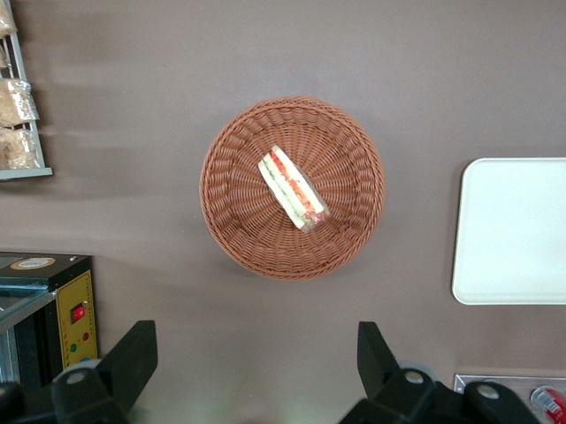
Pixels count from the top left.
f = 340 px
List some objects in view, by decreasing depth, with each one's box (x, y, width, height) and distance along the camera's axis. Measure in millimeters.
1. white tray: [453, 158, 113, 147], 612 mm
2. brown wicker basket: [200, 97, 185, 183], 576 mm
3. bagged bread: [0, 128, 40, 42], 554 mm
4. wrapped sandwich: [258, 146, 72, 86], 510 mm
5. black yellow toaster oven: [0, 252, 98, 139], 504 mm

